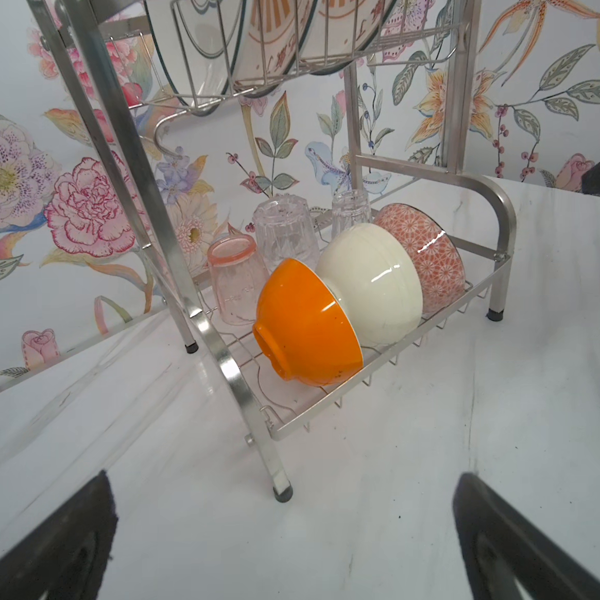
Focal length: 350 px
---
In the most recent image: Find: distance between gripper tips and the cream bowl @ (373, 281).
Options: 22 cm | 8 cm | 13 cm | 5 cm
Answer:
22 cm
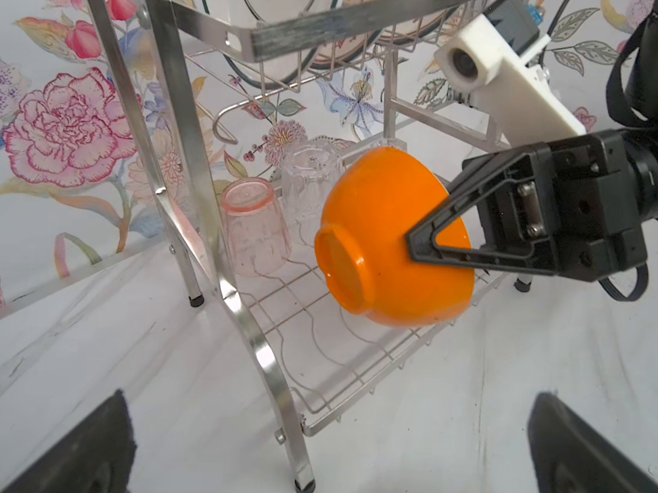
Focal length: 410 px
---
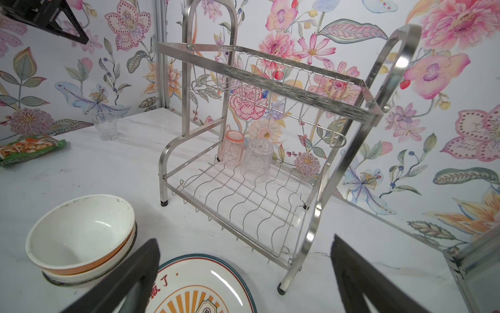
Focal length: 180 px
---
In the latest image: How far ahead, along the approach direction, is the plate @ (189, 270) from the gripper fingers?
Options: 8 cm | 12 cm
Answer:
12 cm
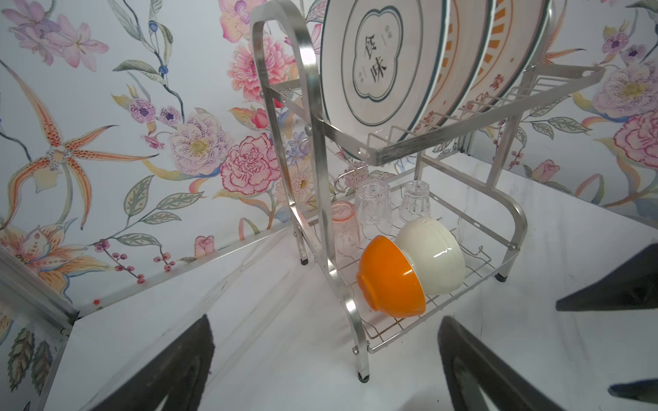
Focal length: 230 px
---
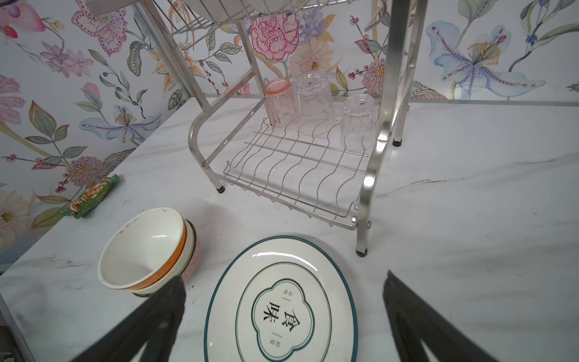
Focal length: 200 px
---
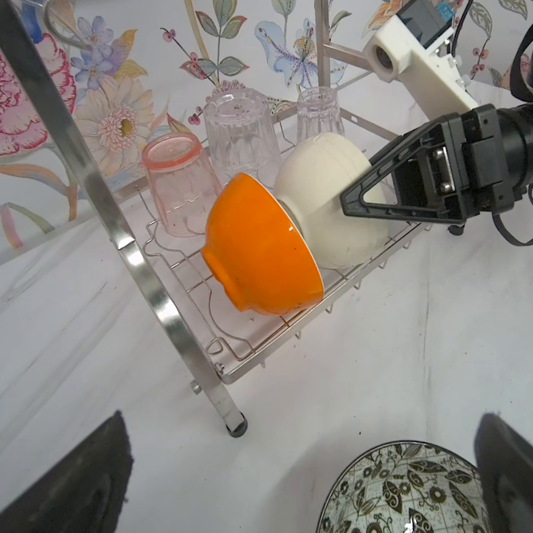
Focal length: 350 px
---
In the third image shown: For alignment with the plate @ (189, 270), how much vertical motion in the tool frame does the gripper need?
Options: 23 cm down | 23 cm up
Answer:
23 cm down
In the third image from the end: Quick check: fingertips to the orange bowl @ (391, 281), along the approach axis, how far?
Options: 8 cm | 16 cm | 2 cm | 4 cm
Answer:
16 cm
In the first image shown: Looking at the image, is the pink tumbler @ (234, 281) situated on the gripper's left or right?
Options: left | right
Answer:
left
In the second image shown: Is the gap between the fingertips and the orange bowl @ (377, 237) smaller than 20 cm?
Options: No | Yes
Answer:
Yes
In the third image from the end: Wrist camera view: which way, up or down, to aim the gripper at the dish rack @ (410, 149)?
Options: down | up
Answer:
up
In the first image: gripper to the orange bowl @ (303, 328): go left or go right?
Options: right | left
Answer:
right
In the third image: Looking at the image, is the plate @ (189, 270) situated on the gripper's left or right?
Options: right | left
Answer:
left
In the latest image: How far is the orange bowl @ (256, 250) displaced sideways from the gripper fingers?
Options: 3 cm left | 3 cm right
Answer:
3 cm left
